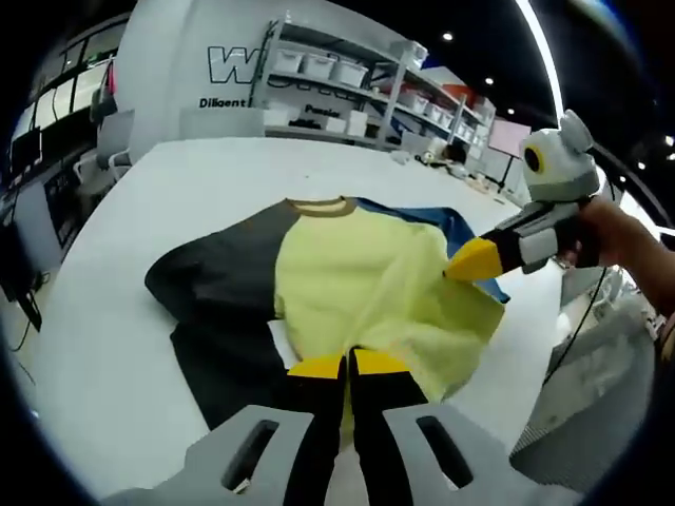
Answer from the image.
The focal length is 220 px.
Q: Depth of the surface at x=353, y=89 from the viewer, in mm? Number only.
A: 1828
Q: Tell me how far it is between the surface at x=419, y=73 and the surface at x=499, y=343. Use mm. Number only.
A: 3117
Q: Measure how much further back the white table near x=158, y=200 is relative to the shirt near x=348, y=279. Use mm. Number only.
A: 43
